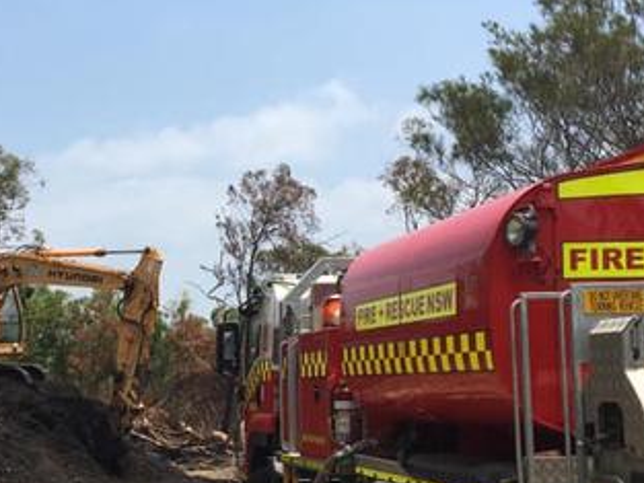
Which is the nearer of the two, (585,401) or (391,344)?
(585,401)

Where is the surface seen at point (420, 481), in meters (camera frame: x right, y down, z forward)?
(0.60, 1.48, 7.92)

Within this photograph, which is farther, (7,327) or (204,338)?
(204,338)

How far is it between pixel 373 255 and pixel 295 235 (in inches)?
1076

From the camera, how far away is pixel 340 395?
9670mm

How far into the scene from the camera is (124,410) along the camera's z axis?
22872mm

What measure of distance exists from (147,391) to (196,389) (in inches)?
66.4

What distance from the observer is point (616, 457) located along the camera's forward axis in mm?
6092

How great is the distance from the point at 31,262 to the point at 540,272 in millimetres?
17841

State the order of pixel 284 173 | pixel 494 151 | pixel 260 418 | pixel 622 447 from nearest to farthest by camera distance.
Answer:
1. pixel 622 447
2. pixel 260 418
3. pixel 494 151
4. pixel 284 173

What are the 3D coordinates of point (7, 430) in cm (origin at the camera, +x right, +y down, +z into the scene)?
(-496, 299, 1974)

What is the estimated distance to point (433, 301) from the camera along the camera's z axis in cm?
783

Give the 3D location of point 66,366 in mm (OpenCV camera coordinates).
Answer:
(-7531, 3713, 37026)

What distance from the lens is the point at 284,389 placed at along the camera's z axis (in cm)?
1163

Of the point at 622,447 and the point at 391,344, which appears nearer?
the point at 622,447

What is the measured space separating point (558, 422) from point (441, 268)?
1.27 metres

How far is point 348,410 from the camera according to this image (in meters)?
9.52

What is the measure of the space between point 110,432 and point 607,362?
1666 cm

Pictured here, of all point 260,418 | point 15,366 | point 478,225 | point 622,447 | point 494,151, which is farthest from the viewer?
point 494,151

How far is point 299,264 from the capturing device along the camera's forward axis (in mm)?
36140

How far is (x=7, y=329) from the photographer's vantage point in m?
26.6

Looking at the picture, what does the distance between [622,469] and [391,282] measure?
2.93m

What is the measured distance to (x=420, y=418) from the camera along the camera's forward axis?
28.1 feet
